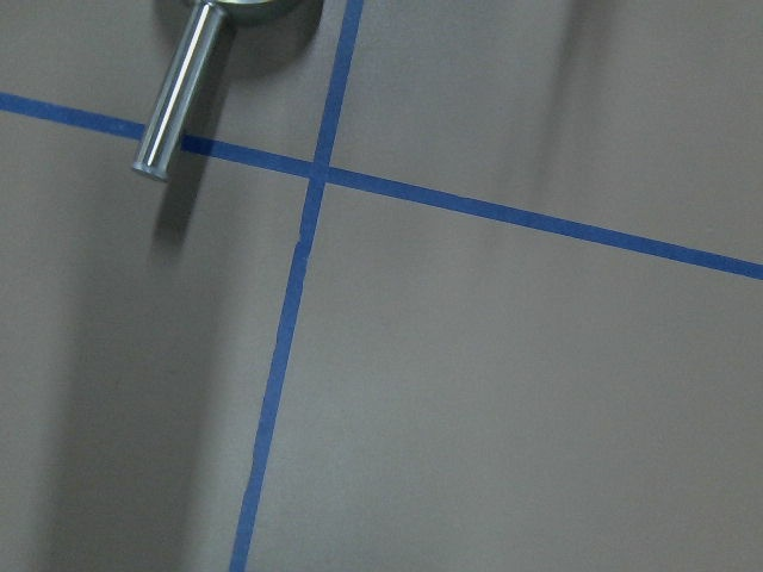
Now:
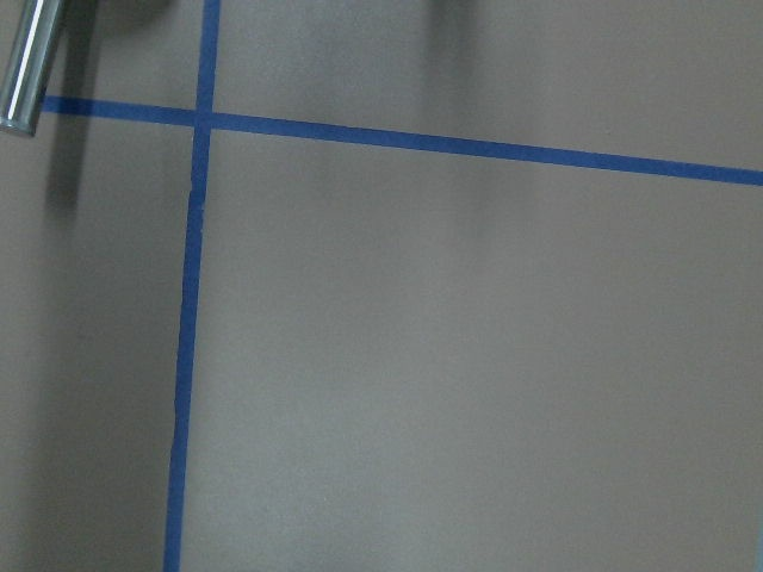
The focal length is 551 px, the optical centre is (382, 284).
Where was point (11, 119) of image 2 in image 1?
[150, 165]
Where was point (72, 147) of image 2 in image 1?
[187, 184]
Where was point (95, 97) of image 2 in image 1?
[217, 137]
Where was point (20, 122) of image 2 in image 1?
[158, 168]
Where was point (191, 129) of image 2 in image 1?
[306, 180]
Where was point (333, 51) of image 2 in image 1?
[453, 121]
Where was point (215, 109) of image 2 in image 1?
[331, 163]
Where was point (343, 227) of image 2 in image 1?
[439, 294]
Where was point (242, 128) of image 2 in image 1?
[355, 185]
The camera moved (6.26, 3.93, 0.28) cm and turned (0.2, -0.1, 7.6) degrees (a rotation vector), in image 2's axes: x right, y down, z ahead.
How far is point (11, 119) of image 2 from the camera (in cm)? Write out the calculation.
In image 1: (150, 165)
Lens distortion: small
Without the rotation = (150, 165) rotated by (-0.2, 0.1, -7.6) degrees = (138, 199)
Shift in x = 138 - 11 = 127 px
Pixels from centre = 138 - 382 = -244 px
Depth = (focal length · move right - pixels from centre · move ahead) / shift = (551 · 6.26 - (-244) · 0.28) / 127 = (3449.26 - (-68.32)) / 127 = 3517.58 / 127 = 27.7 cm
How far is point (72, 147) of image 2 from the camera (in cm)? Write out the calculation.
In image 1: (187, 184)
Lens distortion: small
Without the rotation = (187, 184) rotated by (-0.2, 0.1, -7.6) degrees = (177, 213)
Shift in x = 177 - 72 = 105 px
Pixels from centre = 177 - 382 = -205 px
Depth = (focal length · move right - pixels from centre · move ahead) / shift = (551 · 6.26 - (-205) · 0.28) / 105 = (3449.26 - (-57.4)) / 105 = 3506.66 / 105 = 33.4 cm
